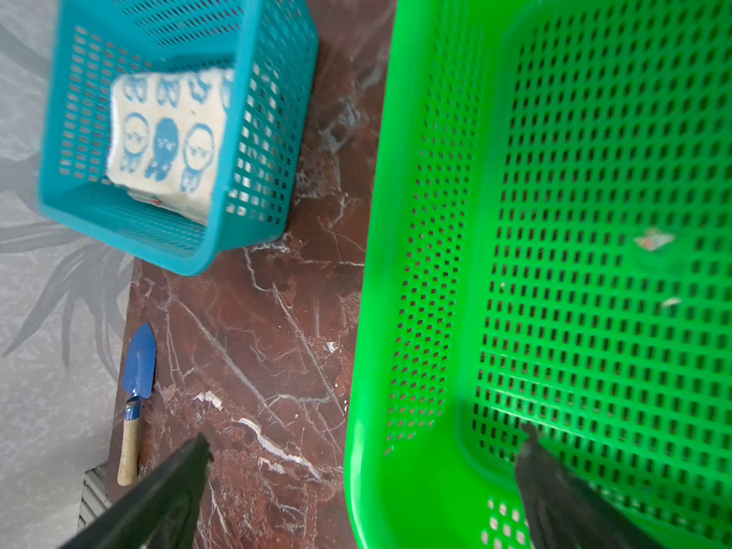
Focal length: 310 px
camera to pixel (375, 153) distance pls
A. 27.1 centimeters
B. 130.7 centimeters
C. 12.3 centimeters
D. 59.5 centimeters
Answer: A. 27.1 centimeters
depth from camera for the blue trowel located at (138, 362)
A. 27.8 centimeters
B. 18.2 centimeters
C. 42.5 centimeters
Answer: C. 42.5 centimeters
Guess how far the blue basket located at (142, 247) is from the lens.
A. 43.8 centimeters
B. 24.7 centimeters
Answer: B. 24.7 centimeters
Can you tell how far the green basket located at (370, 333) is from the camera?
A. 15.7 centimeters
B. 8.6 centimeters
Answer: A. 15.7 centimeters
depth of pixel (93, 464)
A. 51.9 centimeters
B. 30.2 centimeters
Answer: A. 51.9 centimeters
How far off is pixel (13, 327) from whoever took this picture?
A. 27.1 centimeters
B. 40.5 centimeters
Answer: B. 40.5 centimeters
